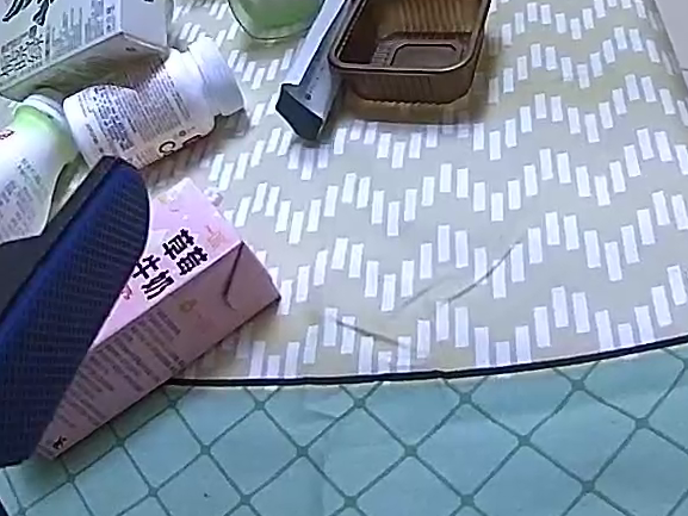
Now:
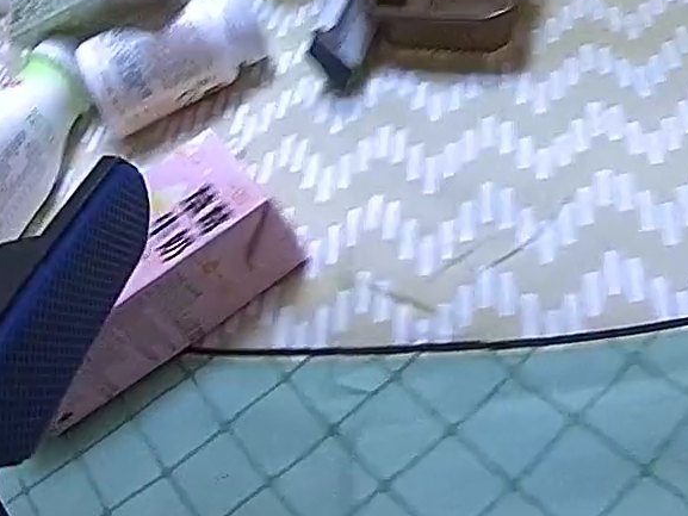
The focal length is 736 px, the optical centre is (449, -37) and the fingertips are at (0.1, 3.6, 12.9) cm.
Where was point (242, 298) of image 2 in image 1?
[219, 334]
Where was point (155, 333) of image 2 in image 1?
[139, 365]
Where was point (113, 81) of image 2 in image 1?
[98, 133]
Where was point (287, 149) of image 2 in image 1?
[261, 195]
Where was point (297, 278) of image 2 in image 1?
[270, 314]
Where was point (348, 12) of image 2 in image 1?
[315, 66]
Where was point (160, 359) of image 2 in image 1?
[144, 389]
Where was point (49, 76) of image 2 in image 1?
[37, 128]
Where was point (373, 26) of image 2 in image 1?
[339, 80]
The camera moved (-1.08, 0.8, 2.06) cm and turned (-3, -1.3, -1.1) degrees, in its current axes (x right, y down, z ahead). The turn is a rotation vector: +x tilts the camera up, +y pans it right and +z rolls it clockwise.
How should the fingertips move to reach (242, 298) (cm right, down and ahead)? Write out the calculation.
Match in image 1: (219, 334)
Lens distortion: too large to triangulate
Estimated depth ~ 22.5 cm
Right of the camera ~ -7.0 cm
Down from the camera ~ 11.4 cm
Offset = (right, down, depth) - fingertips = (-7.0, 11.4, 22.5) - (0.1, 3.6, 12.9) = (-7.1, 7.8, 9.6) cm
Between the fingers? no
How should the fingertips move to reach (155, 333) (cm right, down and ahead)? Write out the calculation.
Match in image 1: (139, 365)
Lens distortion: too large to triangulate
Estimated depth ~ 20.3 cm
Right of the camera ~ -9.5 cm
Down from the camera ~ 12.0 cm
Offset = (right, down, depth) - fingertips = (-9.5, 12.0, 20.3) - (0.1, 3.6, 12.9) = (-9.6, 8.4, 7.4) cm
Between the fingers? no
